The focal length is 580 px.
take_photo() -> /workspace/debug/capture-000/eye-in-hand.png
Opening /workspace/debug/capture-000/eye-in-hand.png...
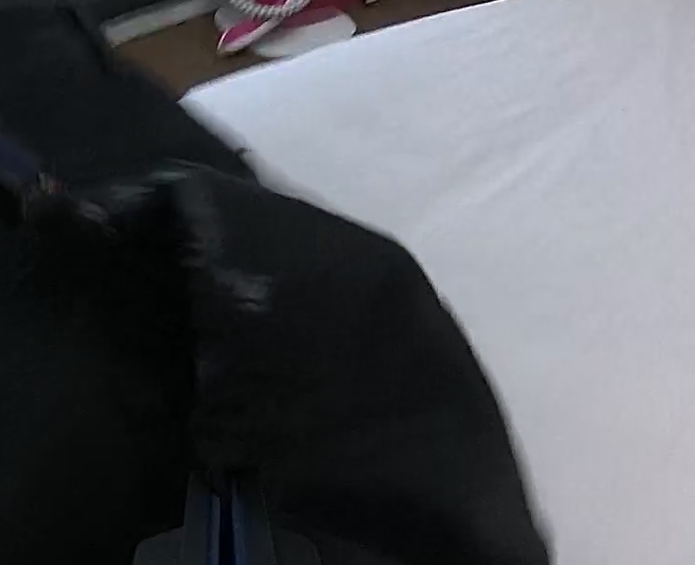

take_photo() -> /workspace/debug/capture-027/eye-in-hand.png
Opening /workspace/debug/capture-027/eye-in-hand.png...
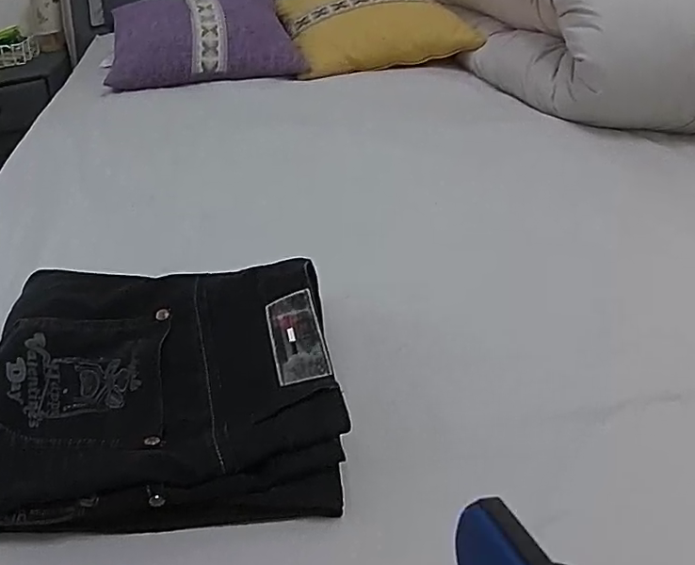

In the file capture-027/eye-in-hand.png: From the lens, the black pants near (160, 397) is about 36.9 centimeters away.
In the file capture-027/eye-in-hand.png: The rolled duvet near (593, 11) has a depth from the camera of 83.6 centimeters.
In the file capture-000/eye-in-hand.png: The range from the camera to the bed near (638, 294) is 28.6 centimeters.
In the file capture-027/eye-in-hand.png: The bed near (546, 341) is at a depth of 46.6 centimeters.
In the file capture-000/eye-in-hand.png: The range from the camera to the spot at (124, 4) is 127.3 centimeters.
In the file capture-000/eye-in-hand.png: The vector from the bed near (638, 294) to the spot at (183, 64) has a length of 115.9 centimeters.
